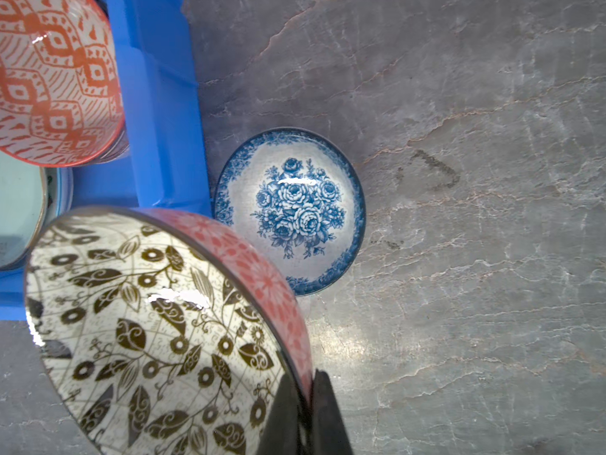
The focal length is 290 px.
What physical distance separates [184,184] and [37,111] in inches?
5.01

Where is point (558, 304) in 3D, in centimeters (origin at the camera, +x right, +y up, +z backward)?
(20.8, -5.9, -23.5)

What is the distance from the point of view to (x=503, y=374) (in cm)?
25.3

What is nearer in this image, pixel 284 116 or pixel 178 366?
pixel 178 366

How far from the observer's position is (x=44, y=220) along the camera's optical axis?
0.268 metres

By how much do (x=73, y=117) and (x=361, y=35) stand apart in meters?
0.245

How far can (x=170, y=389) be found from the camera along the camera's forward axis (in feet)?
0.468

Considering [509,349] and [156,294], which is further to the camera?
[509,349]

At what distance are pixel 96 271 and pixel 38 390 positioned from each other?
0.417 m

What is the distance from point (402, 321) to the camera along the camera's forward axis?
0.864 ft

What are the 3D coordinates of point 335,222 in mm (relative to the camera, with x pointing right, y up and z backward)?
(28, 4, -244)

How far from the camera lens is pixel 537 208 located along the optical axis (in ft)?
0.744

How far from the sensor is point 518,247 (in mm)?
234

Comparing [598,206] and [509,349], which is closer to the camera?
[598,206]

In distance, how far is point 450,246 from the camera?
9.62 inches

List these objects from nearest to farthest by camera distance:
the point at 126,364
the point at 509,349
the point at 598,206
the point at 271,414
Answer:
the point at 271,414
the point at 126,364
the point at 598,206
the point at 509,349

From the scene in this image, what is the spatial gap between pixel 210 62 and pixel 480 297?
309mm

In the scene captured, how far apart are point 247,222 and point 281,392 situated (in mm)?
182

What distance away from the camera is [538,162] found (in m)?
0.222

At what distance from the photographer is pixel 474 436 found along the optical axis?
10.51 inches

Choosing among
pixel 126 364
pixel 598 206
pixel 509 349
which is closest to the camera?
pixel 126 364

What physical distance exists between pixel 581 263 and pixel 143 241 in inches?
12.13

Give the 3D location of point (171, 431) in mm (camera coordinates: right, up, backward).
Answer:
(-61, -89, -134)
